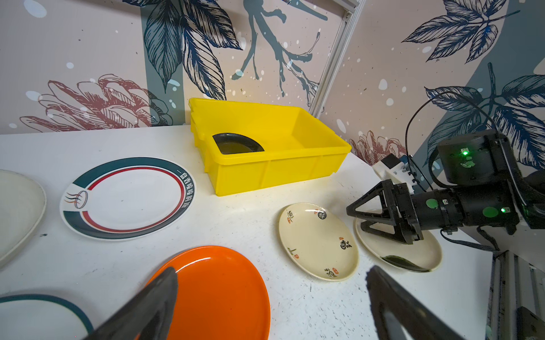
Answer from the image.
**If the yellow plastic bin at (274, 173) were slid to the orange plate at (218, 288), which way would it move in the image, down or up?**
down

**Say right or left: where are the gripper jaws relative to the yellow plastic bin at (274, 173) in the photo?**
left

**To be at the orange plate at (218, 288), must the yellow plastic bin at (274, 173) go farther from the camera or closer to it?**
closer

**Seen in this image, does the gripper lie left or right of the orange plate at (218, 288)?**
right

